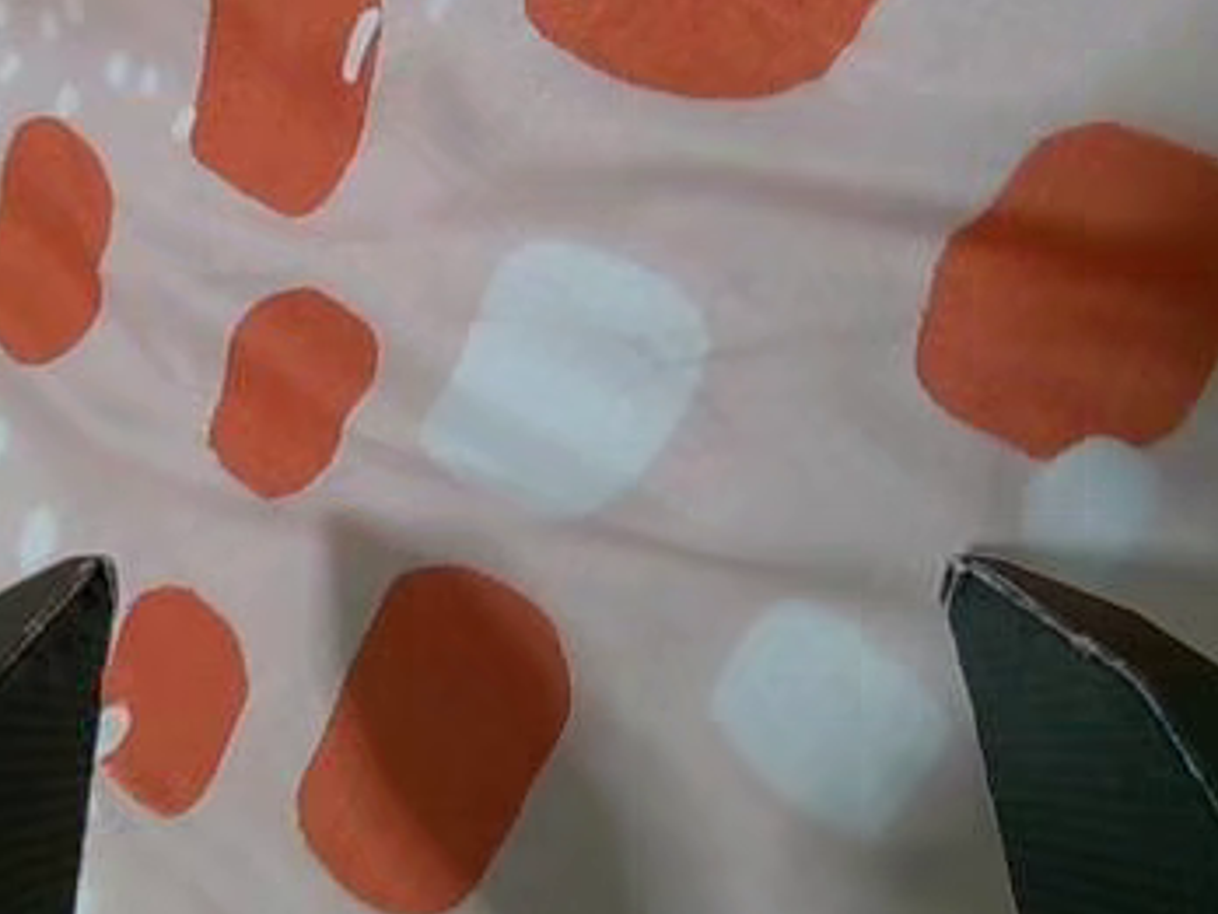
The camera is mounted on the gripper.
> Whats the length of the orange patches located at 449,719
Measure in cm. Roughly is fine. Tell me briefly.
Judging from the image, the orange patches located at 449,719 is about 4 centimeters long.
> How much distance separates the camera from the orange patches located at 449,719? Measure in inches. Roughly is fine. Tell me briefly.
The estimated depth of the orange patches located at 449,719 from the camera is 6 inches.
